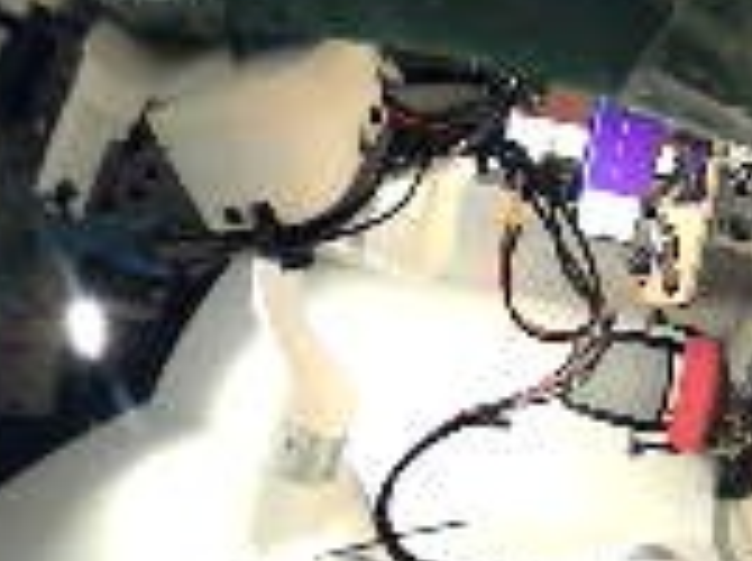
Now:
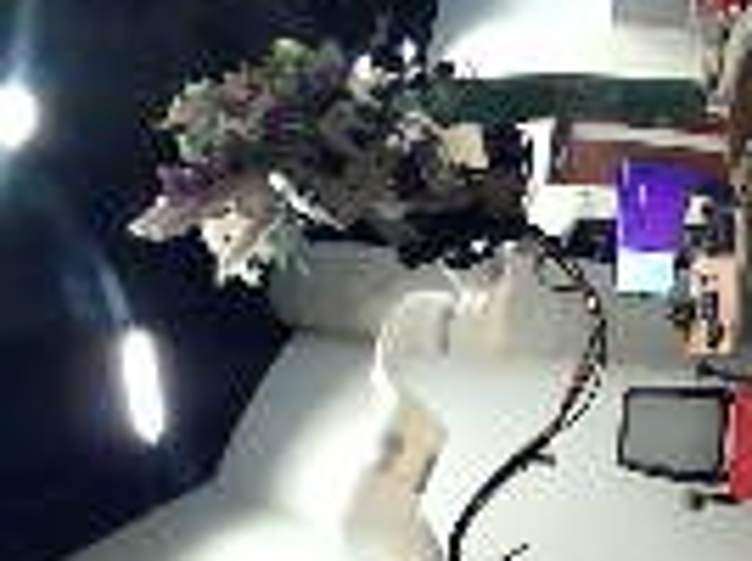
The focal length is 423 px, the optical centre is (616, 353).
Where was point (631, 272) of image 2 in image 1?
[593, 213]
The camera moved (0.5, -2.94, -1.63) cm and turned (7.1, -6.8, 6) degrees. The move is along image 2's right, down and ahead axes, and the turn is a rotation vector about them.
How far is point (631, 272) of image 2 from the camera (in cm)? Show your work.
Match in image 1: (593, 213)
Lens distortion: small
Without the rotation = (593, 213) rotated by (-7.1, 6.8, -6) degrees = (632, 270)
Shift in y = 270 - 272 = -2 px, too small to triangulate
Estimated depth ≈ 224.1 cm
